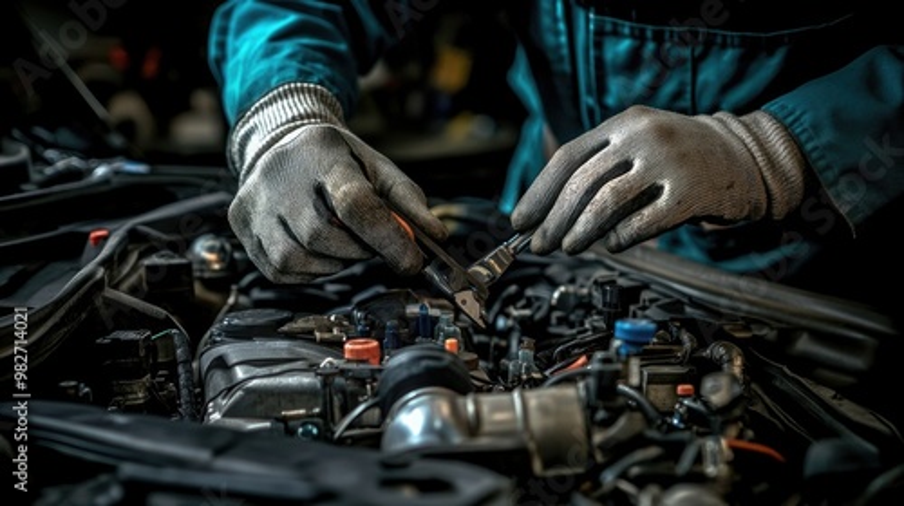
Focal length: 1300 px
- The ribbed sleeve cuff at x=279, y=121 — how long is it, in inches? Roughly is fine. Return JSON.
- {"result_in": 3}
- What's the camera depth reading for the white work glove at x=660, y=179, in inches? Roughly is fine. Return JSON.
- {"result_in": 31}
